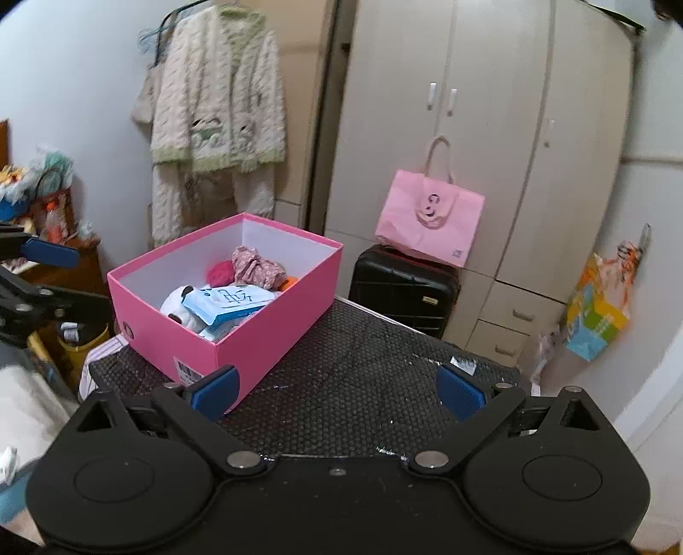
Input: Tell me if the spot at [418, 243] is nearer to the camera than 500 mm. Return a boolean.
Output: False
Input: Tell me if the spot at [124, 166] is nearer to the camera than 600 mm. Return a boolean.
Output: False
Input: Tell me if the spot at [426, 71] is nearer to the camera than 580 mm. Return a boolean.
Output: False
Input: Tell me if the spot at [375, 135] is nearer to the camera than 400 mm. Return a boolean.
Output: False
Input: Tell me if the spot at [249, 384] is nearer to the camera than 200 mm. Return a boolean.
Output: False
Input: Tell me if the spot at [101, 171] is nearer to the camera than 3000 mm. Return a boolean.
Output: True
